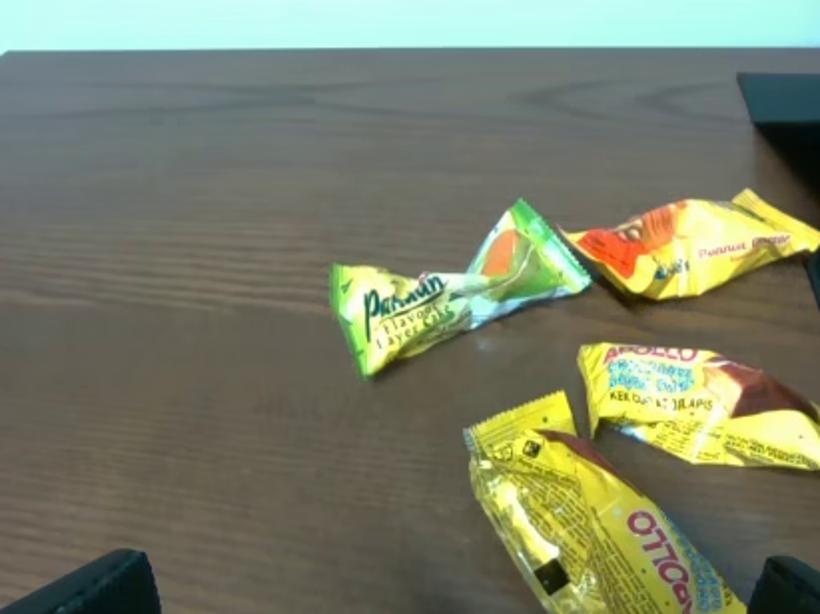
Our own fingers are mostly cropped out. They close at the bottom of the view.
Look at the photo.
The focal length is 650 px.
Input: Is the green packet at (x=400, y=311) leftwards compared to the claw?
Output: yes
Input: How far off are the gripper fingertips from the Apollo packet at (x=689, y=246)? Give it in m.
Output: 0.261 m in a straight line.
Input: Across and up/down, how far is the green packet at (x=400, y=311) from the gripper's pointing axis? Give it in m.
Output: It's 0.021 m to the left and 0.037 m down.
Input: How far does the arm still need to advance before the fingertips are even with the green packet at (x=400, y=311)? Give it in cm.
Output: Around 20.2 cm forward.
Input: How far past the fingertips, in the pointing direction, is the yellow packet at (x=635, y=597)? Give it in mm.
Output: About 76 mm.
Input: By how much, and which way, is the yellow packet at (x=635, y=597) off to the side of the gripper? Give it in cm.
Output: Approximately 5.9 cm to the right.
